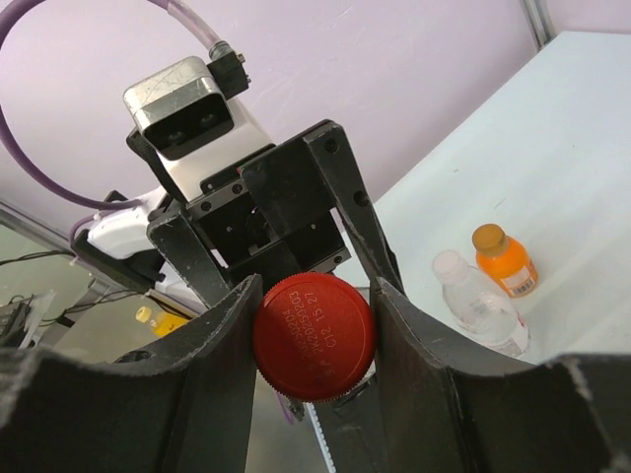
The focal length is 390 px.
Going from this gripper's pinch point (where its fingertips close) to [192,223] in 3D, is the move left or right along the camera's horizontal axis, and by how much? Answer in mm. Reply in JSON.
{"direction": "left", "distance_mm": 70}

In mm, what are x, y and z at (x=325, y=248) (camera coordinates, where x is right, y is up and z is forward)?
(4, -7, 258)

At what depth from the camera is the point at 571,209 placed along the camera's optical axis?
565 millimetres

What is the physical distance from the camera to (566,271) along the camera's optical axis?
520 millimetres

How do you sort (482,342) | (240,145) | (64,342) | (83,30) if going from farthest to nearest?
1. (64,342)
2. (83,30)
3. (482,342)
4. (240,145)

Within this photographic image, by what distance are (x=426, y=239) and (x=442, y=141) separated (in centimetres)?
25.8

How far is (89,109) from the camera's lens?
2.146 feet

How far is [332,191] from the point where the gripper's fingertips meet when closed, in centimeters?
7.9

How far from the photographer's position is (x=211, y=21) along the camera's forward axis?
651 millimetres

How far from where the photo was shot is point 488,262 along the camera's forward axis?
50.3cm

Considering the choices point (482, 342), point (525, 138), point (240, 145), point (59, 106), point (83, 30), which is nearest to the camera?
point (240, 145)

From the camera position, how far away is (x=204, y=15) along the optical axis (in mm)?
644

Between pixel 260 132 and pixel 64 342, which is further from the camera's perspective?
pixel 64 342

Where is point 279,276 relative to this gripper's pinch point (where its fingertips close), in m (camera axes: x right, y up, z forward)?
(-0.024, -0.007, 0.096)

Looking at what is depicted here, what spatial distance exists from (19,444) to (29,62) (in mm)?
767

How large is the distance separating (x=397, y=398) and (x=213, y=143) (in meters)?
0.209

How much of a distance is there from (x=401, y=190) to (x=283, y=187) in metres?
0.647

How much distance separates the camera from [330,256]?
0.845 feet

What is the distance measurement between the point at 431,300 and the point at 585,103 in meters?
0.432

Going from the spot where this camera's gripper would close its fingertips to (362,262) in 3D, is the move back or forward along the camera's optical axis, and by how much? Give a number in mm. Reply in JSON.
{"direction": "forward", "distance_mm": 81}

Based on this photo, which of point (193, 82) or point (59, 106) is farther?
point (59, 106)

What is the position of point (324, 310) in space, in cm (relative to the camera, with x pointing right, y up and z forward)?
(0.1, -1.9, 10.3)

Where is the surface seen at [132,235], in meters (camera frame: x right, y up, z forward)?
(-0.218, 0.004, 0.447)

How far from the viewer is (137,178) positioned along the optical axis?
73.5 cm

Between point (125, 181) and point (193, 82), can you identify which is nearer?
point (193, 82)

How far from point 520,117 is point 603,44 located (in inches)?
7.44

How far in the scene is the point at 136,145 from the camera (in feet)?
0.918
